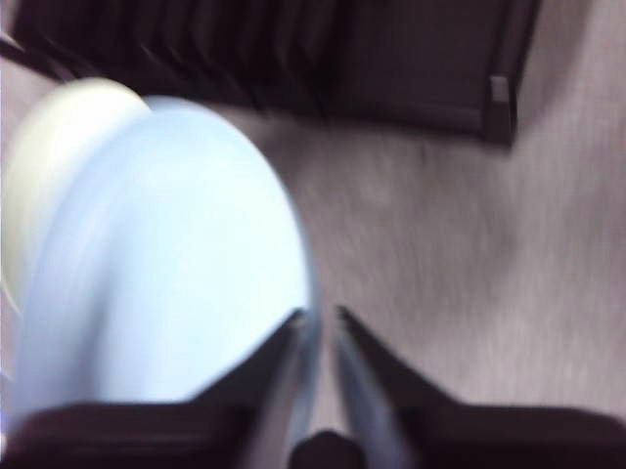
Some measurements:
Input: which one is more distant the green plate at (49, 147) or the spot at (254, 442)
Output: I think the green plate at (49, 147).
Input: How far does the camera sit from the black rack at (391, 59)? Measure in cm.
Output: The black rack at (391, 59) sits about 28.1 cm away.
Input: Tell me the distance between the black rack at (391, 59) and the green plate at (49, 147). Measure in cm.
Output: Roughly 23.6 cm.
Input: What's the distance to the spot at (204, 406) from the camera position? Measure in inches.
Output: Depth: 2.3 in.
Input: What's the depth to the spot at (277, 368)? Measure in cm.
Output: 9.2 cm or so.
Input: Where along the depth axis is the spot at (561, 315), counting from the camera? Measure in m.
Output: It's 0.233 m away.
